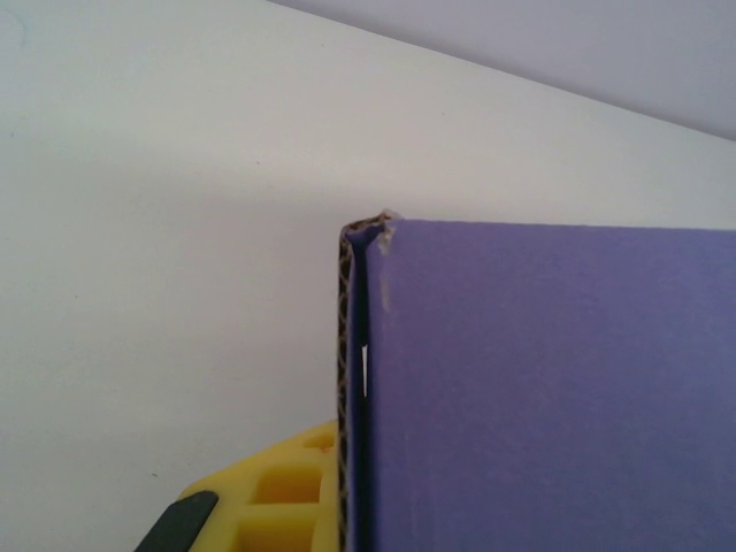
how far away is point (515, 190) from the camera in this shot
I need it in cm. -> It's about 39.4 cm away.
In terms of distance from the camera, by what margin does point (682, 146) exceed point (154, 388) in cm? -> About 32.2 cm.
how far away is point (133, 222) from the camera in this shot
I need it in cm. -> Somewhere near 26.5 cm.
Less than 21 cm from the camera: is that where point (290, 23) is? (yes/no) -> No
Camera distance of point (48, 464) in cm? -> I'd estimate 19.1 cm.
Distance of point (133, 222) relative to point (290, 23) in cm? -> Close to 27.2 cm.
What's the camera depth reading for point (688, 167) in cm? -> 51.6 cm or so.
